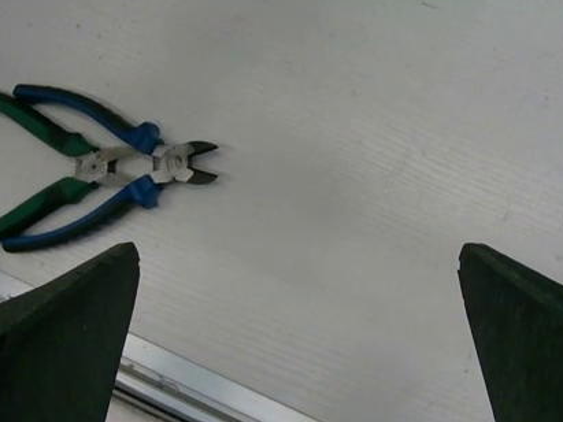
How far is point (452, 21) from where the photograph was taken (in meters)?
0.341

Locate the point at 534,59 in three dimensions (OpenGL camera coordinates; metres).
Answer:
(0.163, 0.097, -0.333)

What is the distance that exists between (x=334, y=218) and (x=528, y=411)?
23.8 centimetres

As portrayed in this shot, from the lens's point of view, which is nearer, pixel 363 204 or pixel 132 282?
pixel 132 282

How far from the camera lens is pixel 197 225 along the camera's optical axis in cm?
35.2

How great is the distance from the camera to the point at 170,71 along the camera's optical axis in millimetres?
363

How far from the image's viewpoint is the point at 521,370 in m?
0.108

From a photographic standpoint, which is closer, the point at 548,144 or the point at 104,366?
the point at 104,366

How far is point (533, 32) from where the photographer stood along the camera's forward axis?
0.334 meters

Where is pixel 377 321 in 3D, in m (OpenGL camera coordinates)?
(0.059, -0.067, -0.334)

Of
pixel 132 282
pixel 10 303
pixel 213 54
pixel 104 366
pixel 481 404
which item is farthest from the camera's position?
pixel 213 54

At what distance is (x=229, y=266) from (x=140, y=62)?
0.498ft

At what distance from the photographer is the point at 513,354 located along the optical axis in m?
0.113

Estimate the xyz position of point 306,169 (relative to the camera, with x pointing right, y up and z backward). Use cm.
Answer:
(1.6, 2.7, -34.6)

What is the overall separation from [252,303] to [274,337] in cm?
2.5

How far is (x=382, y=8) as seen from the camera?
348 millimetres

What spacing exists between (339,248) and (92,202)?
6.48 inches

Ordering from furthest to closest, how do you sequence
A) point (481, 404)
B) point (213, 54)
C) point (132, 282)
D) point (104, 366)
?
point (213, 54) > point (481, 404) > point (132, 282) > point (104, 366)

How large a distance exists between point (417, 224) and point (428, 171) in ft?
0.110

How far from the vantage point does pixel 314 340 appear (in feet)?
1.109

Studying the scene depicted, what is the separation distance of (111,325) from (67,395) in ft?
0.083

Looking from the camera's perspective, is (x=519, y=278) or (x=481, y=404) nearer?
(x=519, y=278)

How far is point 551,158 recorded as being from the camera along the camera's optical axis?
0.327m
